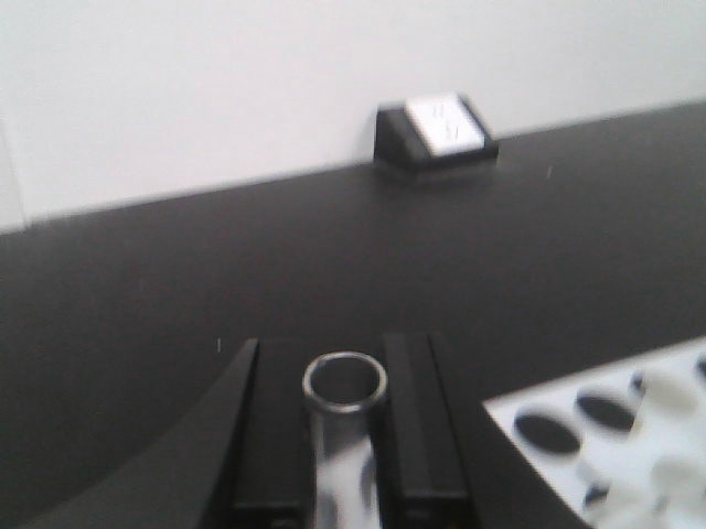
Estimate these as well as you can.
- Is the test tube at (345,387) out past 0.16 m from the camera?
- nope
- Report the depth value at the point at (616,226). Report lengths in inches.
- Roughly 23.1 in from the viewpoint.
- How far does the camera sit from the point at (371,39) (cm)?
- Maybe 67.3 cm.
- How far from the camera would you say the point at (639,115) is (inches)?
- 40.1 in from the camera.
